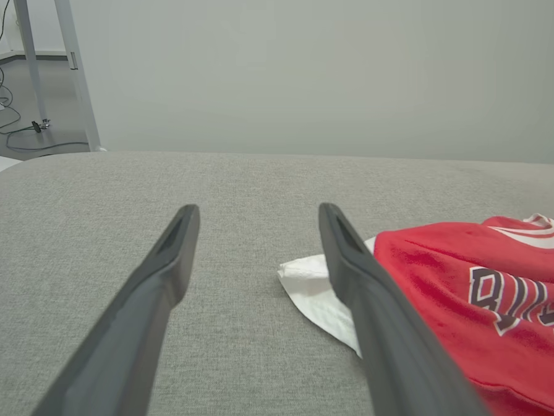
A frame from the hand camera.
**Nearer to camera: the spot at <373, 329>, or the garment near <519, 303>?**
The spot at <373, 329>

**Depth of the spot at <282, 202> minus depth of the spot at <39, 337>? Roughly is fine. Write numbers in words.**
Fifteen centimetres

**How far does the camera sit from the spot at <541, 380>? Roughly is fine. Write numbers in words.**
Twenty centimetres

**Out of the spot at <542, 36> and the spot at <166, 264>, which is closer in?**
The spot at <166, 264>

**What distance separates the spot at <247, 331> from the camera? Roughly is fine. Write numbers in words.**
Twenty-two centimetres

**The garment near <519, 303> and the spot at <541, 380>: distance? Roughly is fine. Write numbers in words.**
Six centimetres

